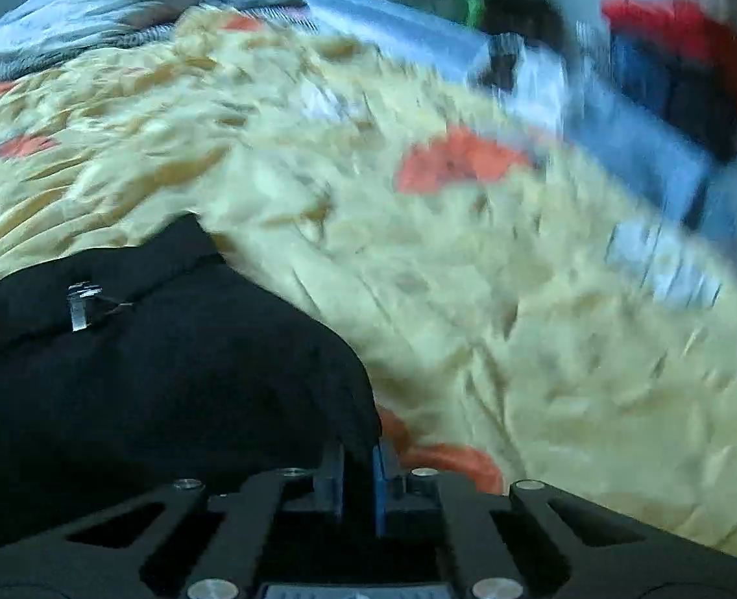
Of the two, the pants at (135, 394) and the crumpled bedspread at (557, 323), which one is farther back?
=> The crumpled bedspread is the farther one.
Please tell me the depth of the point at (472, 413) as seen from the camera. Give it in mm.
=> 181 mm, roughly.
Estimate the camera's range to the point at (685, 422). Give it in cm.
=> It's 19.0 cm away.
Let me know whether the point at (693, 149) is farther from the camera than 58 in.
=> no
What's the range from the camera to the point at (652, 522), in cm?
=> 14.9 cm or so.
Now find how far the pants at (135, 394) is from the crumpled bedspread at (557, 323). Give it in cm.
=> Best guess: 19.2 cm.
